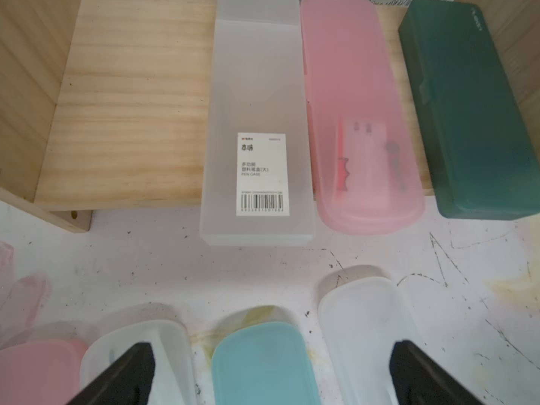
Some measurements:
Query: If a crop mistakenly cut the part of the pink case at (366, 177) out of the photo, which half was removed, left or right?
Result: Right.
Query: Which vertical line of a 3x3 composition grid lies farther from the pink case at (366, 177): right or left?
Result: Left.
